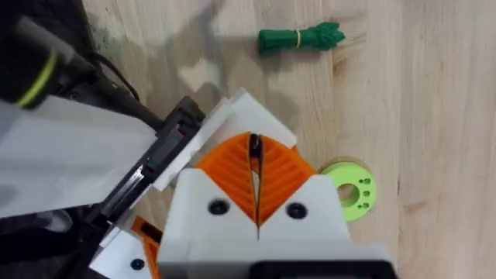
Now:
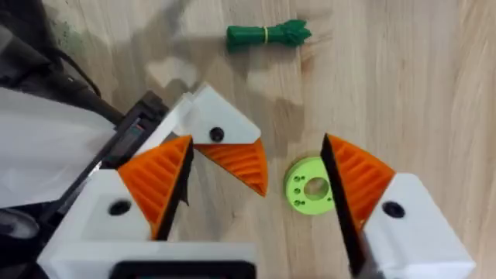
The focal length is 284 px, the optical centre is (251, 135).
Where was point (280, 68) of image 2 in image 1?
[312, 72]
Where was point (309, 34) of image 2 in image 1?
[343, 37]
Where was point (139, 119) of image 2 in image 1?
[178, 125]
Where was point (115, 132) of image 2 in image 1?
[156, 138]
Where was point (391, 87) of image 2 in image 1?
[428, 91]
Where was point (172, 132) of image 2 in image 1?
[211, 138]
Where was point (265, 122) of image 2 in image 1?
[296, 126]
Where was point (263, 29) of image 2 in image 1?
[295, 32]
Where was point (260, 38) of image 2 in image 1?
[292, 42]
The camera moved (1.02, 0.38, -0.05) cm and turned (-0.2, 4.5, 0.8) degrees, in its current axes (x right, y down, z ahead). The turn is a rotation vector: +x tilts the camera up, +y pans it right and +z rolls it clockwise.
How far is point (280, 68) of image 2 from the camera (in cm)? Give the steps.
In image 1: (312, 72)
Lens distortion: small
Without the rotation = (312, 72) rotated by (0.2, -4.5, -0.8) degrees = (288, 71)
Parallax in x = 288 - 280 = 8 px, too small to triangulate
Depth ≈ 37.1 cm
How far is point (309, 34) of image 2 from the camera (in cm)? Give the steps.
In image 1: (343, 37)
Lens distortion: small
Without the rotation = (343, 37) rotated by (0.2, -4.5, -0.8) degrees = (318, 37)
Parallax in x = 318 - 309 = 9 px, too small to triangulate
Depth ≈ 34.4 cm
